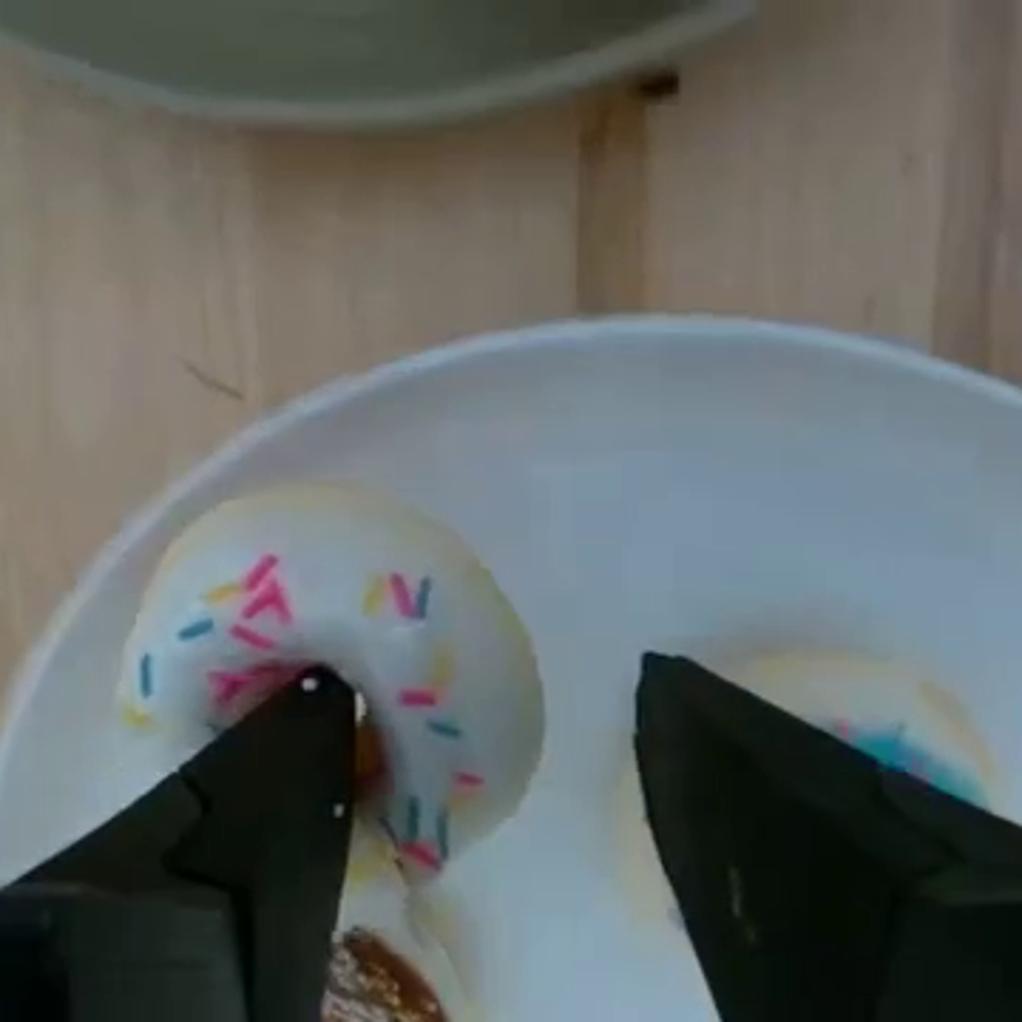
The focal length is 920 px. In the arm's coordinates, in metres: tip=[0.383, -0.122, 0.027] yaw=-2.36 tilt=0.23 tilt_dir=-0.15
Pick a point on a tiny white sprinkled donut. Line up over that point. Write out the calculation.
Tiny white sprinkled donut: at (373, 614)
Going straight down, the gripper lands at: (487, 679)
Gap right in the image: about -0.012 m
Gap up in the image: about 0.009 m
Image right, in the arm's axes = (cos(yaw), sin(yaw)) = (cos(-2.36), sin(-2.36)) = (-0.710, -0.704)
Image up, in the arm's axes = (-sin(yaw), cos(yaw)) = (0.704, -0.710)
Move = gap right * image right + gap up * image up = -0.012 * (-0.710, -0.704) + 0.009 * (0.704, -0.710) = (0.015, 0.002) m
Goal = tip + move = (0.383, -0.122) + (0.015, 0.002) = (0.398, -0.120) m
Length of the move = sqrt(0.015^2 + 0.002^2) = 0.015 m
Lined up before the move (within 0.02 m)? 0.015 < 0.02, so yes
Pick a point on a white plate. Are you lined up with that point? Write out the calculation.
White plate: at (731, 486)
Going straight down, the gripper lands at: (487, 679)
Gap right in the image: about 0.032 m
Gap up in the image: about 0.021 m
Image right, in the arm's axes = (cos(yaw), sin(yaw)) = (cos(-2.36), sin(-2.36)) = (-0.710, -0.704)
Image up, in the arm's axes = (-sin(yaw), cos(yaw)) = (0.704, -0.710)
Move = gap right * image right + gap up * image up = 0.032 * (-0.710, -0.704) + 0.021 * (0.704, -0.710) = (-0.008, -0.037) m
Goal = tip + move = (0.383, -0.122) + (-0.008, -0.037) = (0.375, -0.159) m
Length of the move = sqrt((-0.008)^2 + (-0.037)^2) = 0.038 m
Lined up (within 0.02 m)? 0.038 >= 0.02, so no
